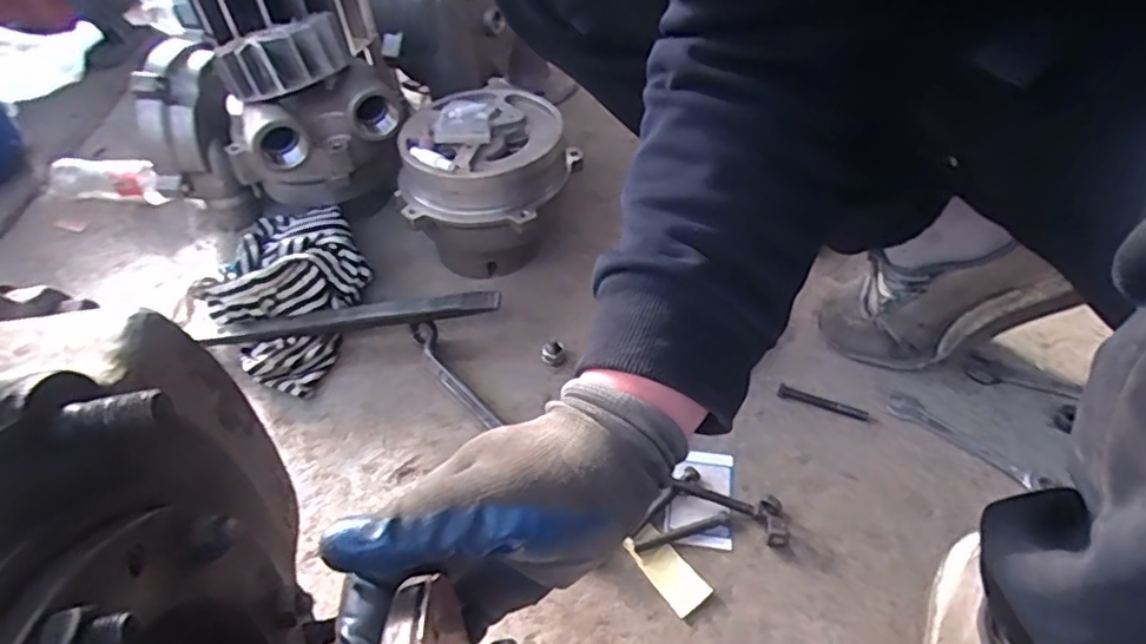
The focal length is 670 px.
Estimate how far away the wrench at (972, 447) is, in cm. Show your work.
Edge pixels: (888, 398), (1049, 487)
Real span parallel to the image plane ≈ 16.8 cm
Span in the image = √((1049 - 888)² + (487 - 398)²) = 184 px
Depth = focal length × real span / span in the image = 670 × 16.8 / 184 = 61.2 cm
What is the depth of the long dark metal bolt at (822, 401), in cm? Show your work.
Edge pixels: (777, 389), (870, 420)
Real span parallel to the image plane ≈ 9.4 cm
Span in the image = √((870 - 777)² + (420 - 389)²) = 98 px
Depth = focal length × real span / span in the image = 670 × 9.4 / 98 = 64.3 cm
